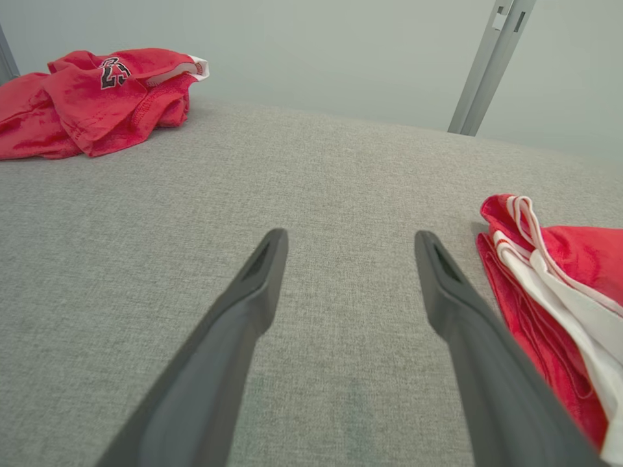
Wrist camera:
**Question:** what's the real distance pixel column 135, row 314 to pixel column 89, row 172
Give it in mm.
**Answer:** roughly 153 millimeters

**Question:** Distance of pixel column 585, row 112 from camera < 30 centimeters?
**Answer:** nope

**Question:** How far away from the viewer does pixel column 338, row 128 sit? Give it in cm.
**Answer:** roughly 37.0 centimeters

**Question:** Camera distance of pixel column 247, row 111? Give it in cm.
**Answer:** roughly 38.6 centimeters

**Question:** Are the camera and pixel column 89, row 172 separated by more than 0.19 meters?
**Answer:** yep

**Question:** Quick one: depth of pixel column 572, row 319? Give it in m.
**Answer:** roughly 0.162 meters

